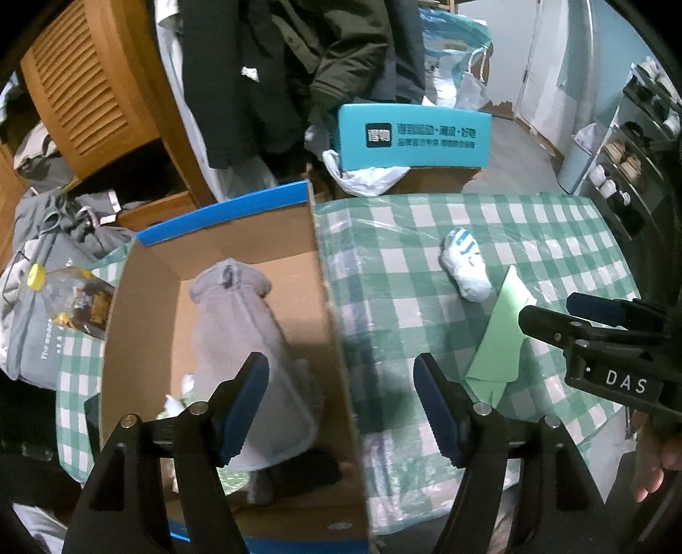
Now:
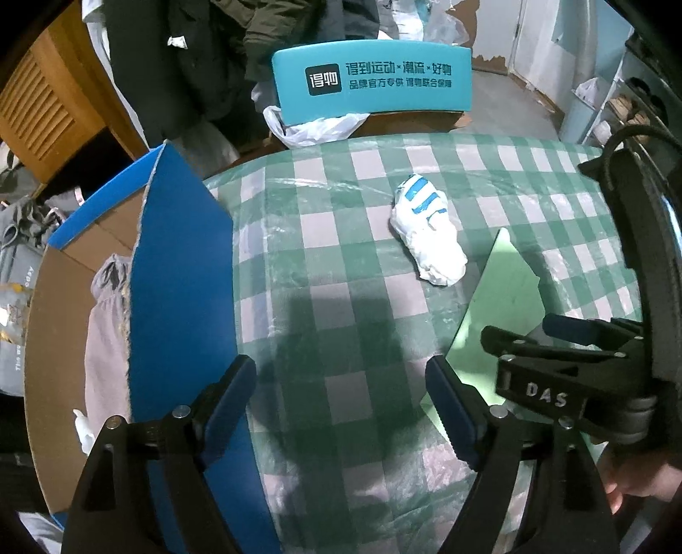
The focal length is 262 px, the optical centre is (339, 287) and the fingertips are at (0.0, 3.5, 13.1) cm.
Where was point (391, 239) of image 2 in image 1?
[441, 270]
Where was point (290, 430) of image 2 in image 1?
[385, 395]
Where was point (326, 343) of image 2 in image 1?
[405, 336]
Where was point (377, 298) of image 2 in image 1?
[434, 309]
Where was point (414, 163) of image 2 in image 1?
[453, 217]
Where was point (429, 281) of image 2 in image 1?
[466, 299]
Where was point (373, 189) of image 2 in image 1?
[427, 234]
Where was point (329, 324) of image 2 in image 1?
[407, 325]
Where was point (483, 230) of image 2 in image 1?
[498, 266]
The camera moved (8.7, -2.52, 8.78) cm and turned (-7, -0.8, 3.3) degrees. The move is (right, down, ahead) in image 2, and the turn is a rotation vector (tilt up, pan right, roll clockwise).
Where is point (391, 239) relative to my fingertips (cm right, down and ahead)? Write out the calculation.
Match in image 1: (441, 270)
Lens distortion: too large to triangulate
Depth by eye ≈ 22.2 cm
Right of the camera ≈ 4.5 cm
Down from the camera ≈ -4.2 cm
Offset = (right, down, depth) - fingertips = (4.5, -4.2, 22.2) - (0.0, 3.5, 13.1) = (4.5, -7.7, 9.1) cm
Between the fingers? no
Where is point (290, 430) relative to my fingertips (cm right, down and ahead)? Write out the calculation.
Match in image 1: (385, 395)
Lens distortion: too large to triangulate
Depth by eye ≈ 16.1 cm
Right of the camera ≈ -3.5 cm
Down from the camera ≈ 10.0 cm
Offset = (right, down, depth) - fingertips = (-3.5, 10.0, 16.1) - (0.0, 3.5, 13.1) = (-3.5, 6.5, 3.0) cm
Between the fingers? no
